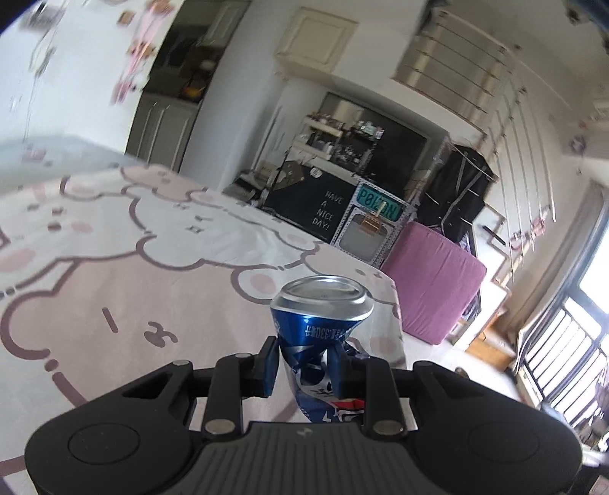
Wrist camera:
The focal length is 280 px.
pixel of the light dented blue can: (322, 335)
